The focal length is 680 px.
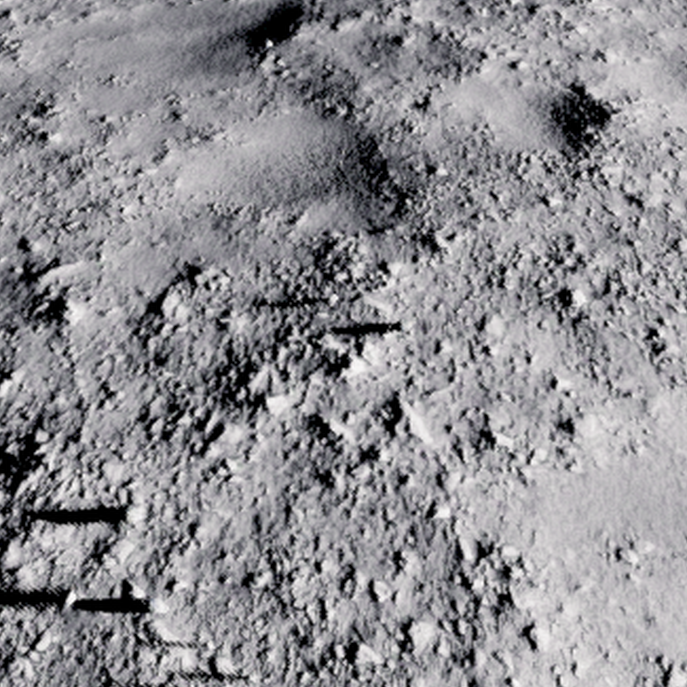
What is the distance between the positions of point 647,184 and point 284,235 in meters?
1.62

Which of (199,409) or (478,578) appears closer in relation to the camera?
(478,578)

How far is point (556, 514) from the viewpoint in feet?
6.08

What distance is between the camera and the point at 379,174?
315 cm

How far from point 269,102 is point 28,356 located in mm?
1958

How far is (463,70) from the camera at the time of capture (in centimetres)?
392

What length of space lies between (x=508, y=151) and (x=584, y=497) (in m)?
1.92

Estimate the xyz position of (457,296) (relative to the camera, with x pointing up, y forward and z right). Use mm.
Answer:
(151, 2541, 418)

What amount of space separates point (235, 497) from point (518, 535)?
0.80 meters

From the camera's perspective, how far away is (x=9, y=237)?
2808 millimetres

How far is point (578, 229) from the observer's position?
2.86m

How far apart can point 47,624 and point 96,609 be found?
0.12m

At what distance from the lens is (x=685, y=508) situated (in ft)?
6.19

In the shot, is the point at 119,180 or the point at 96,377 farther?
the point at 119,180

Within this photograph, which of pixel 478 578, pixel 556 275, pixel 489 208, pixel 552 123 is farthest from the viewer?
pixel 552 123

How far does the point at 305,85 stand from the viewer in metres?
3.79

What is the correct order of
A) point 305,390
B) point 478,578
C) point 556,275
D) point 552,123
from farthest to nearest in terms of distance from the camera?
point 552,123
point 556,275
point 305,390
point 478,578

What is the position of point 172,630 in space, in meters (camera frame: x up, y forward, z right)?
(-0.72, 1.60, -0.43)

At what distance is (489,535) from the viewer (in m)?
1.80

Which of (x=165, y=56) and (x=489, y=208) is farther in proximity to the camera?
(x=165, y=56)

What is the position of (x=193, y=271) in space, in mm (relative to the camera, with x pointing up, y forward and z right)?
(253, 2648, -575)

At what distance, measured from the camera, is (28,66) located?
4.00 m

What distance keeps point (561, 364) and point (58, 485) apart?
5.38ft
